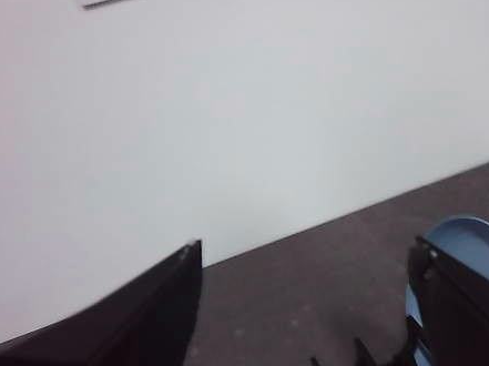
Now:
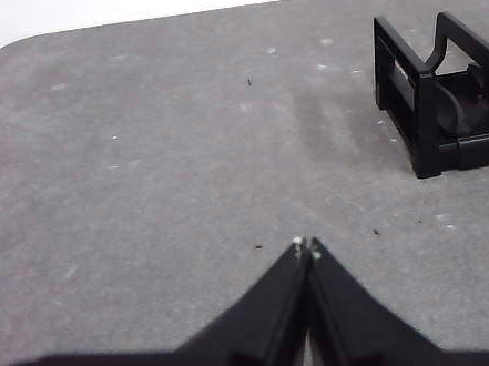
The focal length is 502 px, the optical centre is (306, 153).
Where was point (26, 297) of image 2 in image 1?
out of view
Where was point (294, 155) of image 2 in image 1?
out of view
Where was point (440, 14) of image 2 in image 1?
[313, 353]
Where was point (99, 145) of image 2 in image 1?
out of view
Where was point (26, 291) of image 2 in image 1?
out of view
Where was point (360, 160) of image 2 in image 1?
out of view
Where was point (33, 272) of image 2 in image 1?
out of view
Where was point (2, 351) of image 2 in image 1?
out of view
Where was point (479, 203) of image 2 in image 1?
out of view
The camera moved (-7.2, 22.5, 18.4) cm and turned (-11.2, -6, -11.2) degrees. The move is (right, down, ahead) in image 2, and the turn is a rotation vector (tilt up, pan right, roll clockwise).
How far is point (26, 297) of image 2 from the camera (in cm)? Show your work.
In image 1: out of view, so can't triangulate
Depth by eye ≈ 29.5 cm
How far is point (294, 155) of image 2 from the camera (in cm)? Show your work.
In image 1: out of view, so can't triangulate
Depth by eye ≈ 39.3 cm
